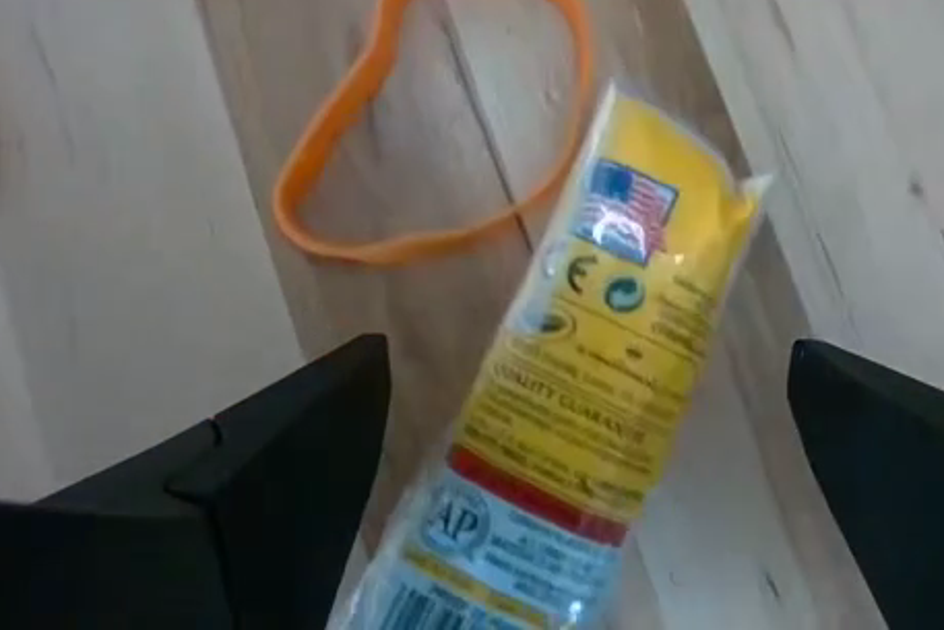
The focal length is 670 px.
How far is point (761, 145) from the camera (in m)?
0.128
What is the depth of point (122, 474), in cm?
6.5
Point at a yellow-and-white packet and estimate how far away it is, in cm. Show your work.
Pixel: (577, 372)
Edges: (484, 359), (668, 452)
Apparent size = √((668 - 484)² + (452 - 359)²) = 206 px
Actual size ≈ 3.1 cm
Distance = focal length × actual size / apparent size = 670 × 3.1 / 206 = 10.1 cm
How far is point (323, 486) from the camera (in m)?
0.080
